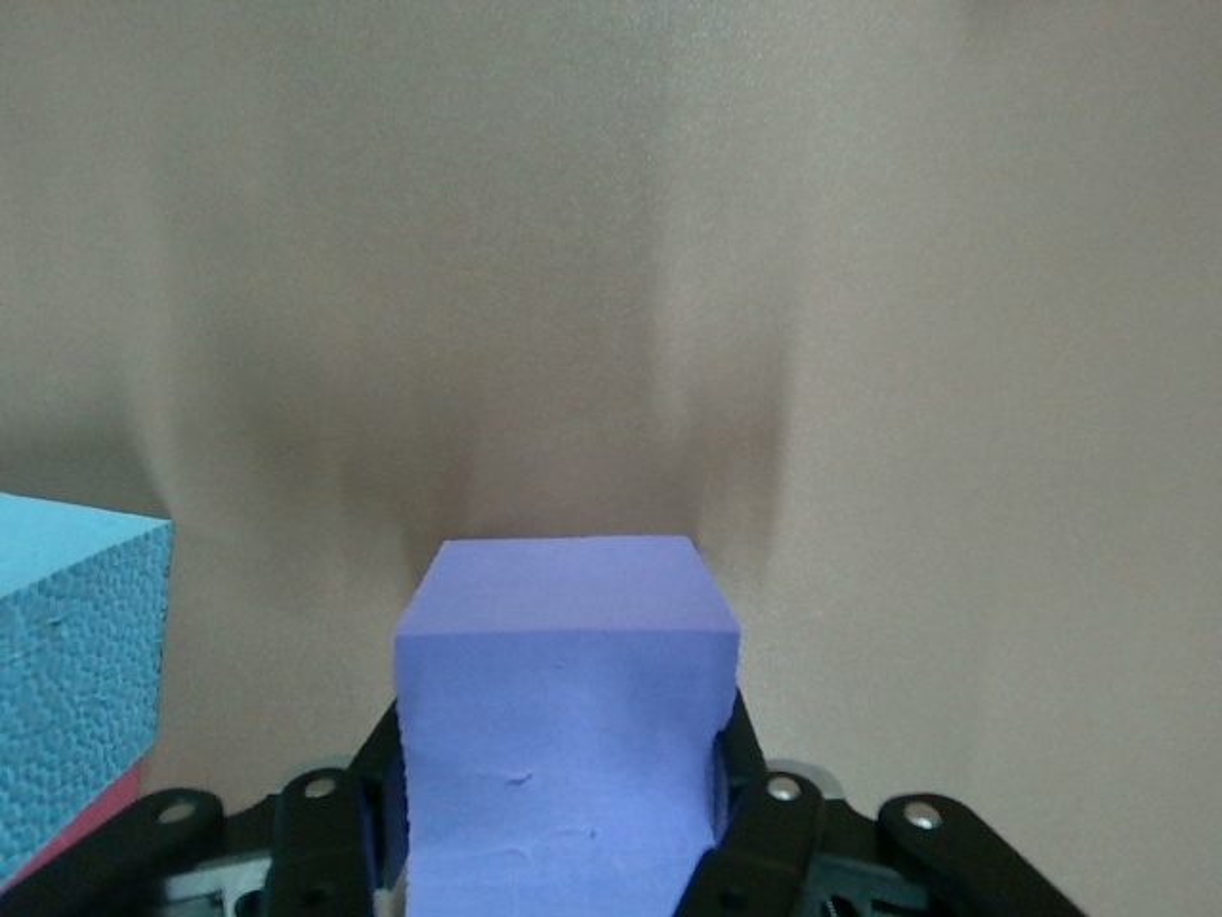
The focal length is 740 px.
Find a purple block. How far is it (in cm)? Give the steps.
Pixel: (566, 667)
Edge pixels: (401, 726), (720, 726)
Size in pixels = 720 - 401 = 319 px
True size ≈ 5.5 cm
Depth = focal length × true size / size in pixels = 740 × 5.5 / 319 = 12.8 cm
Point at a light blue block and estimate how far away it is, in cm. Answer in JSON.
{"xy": [83, 572], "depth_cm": 14.8}
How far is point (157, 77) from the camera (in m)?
0.162
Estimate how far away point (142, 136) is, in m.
0.163
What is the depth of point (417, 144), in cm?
16.6
